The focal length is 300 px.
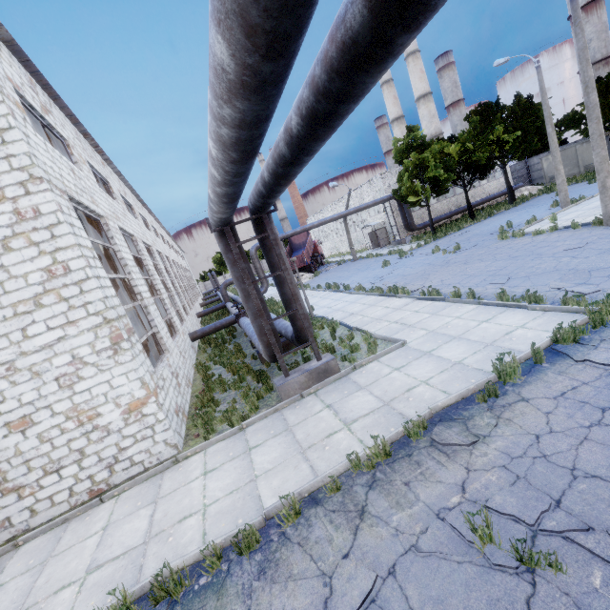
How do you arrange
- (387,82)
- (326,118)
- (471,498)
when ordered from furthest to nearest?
(387,82) > (471,498) > (326,118)

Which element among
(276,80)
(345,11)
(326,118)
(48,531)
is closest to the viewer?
(276,80)

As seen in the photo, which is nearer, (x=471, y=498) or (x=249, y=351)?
(x=471, y=498)

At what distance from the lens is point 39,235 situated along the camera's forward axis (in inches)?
256

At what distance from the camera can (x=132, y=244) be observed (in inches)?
569

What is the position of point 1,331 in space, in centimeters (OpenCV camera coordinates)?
(-639, 55, 642)

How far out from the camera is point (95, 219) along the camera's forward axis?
9.92 metres

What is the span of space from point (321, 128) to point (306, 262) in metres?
33.0

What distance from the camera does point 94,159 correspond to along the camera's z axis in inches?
509

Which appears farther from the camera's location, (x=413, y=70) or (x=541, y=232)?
(x=413, y=70)

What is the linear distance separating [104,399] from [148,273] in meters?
8.99

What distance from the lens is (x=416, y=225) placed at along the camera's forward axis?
32.7 meters

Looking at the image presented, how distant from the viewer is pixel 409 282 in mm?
15797

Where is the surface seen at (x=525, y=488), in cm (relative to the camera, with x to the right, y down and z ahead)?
(270, 225, 373)

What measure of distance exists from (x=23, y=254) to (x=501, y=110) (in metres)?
38.0

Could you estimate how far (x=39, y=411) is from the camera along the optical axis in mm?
6734

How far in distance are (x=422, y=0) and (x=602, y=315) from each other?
725 cm

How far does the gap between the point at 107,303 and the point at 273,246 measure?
4.09m

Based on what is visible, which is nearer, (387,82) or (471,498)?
(471,498)

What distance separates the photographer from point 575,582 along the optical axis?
2803 millimetres

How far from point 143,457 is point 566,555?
799cm

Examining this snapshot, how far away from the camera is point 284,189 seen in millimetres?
5758

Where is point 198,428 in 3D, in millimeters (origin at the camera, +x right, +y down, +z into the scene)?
(-2997, 3481, 8602)
